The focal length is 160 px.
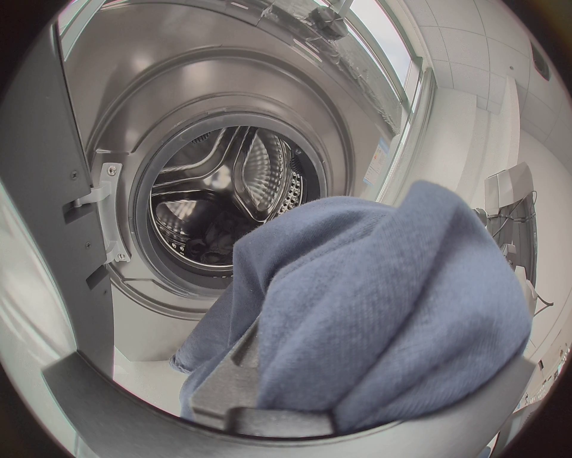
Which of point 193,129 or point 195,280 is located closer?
point 193,129

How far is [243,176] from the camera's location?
18.07 inches

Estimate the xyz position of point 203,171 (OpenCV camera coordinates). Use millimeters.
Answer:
(-227, -159, 385)

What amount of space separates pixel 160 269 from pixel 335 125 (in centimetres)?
34.5

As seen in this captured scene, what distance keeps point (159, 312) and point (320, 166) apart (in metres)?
0.38

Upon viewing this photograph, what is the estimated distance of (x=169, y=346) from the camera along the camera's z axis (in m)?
0.27

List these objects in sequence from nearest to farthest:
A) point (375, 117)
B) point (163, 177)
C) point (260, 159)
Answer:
1. point (375, 117)
2. point (163, 177)
3. point (260, 159)

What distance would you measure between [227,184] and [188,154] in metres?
0.14

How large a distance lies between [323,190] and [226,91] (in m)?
0.21

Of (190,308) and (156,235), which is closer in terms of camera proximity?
(156,235)

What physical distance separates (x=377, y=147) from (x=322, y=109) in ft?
0.57

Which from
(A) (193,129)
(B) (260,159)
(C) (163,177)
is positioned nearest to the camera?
(A) (193,129)

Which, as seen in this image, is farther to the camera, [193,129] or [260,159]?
[260,159]

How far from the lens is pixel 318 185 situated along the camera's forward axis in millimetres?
260

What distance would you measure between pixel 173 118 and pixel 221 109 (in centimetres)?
5.1

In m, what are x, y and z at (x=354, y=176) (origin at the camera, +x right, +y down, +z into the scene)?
(0.142, -0.106, 0.291)

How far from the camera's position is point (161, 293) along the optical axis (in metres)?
0.21

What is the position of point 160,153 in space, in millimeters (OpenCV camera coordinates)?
(-128, -77, 122)

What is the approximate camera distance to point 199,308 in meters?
0.27

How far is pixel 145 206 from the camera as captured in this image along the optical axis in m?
0.14

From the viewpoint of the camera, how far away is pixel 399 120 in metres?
0.27

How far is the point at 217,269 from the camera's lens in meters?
0.31

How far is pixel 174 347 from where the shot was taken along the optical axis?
0.28m
